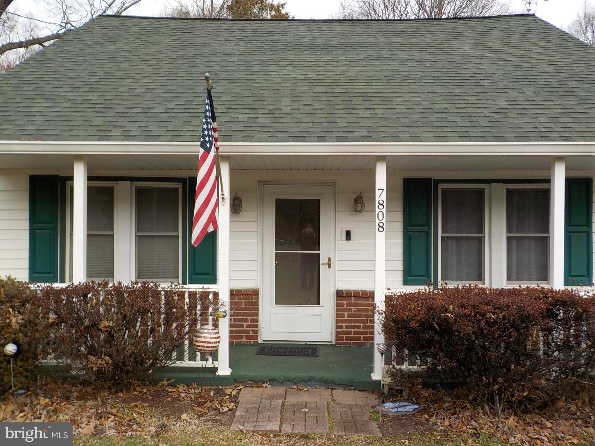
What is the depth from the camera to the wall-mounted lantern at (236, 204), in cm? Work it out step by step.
Edges: (235, 193), (235, 214)
Physical size across the line of sight ≈ 27.0 cm
Size in pixels = 214 - 193 = 21 px
Focal length ≈ 520 px
Depth = focal length × physical size / size in pixels = 520 × 27.0 / 21 = 668.6 cm
